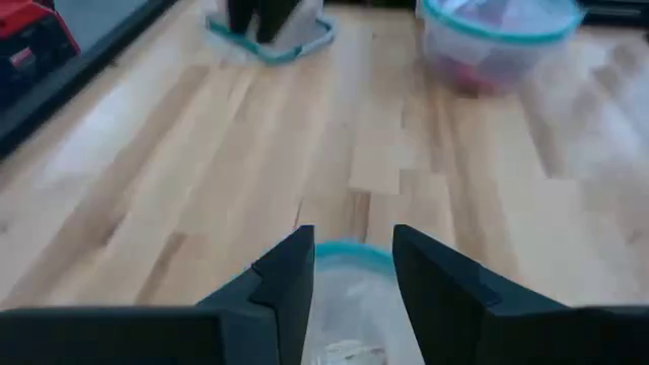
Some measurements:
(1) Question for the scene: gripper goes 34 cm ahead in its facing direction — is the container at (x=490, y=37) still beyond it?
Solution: nope
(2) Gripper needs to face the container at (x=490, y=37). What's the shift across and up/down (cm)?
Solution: 14.9 to the right / 8.3 up
